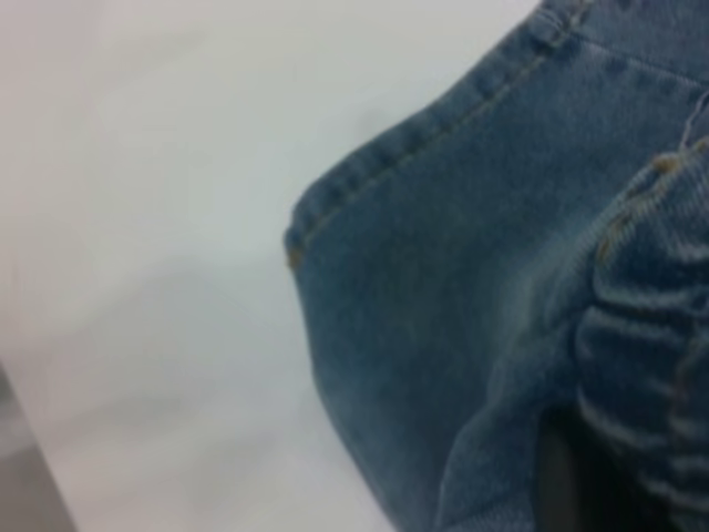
Find the depth of the spot at (193, 358). Tell me briefly.
Answer: Roughly 31.0 cm from the viewpoint.
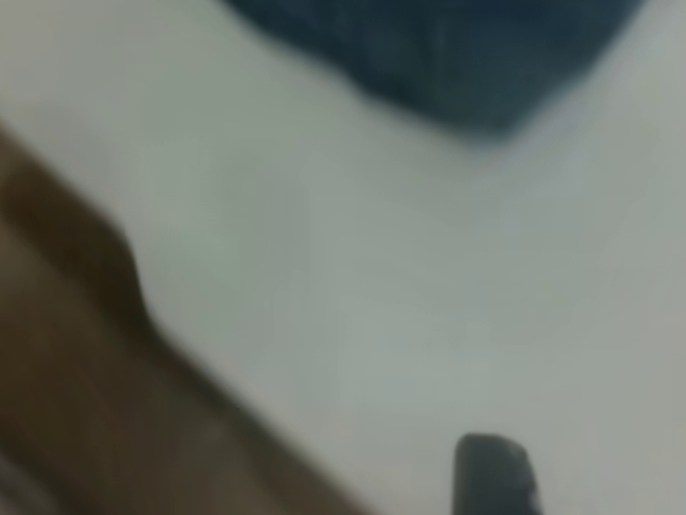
Find the depth of the spot at (665, 97). Tell me briefly.
Answer: Roughly 50.6 cm from the viewpoint.
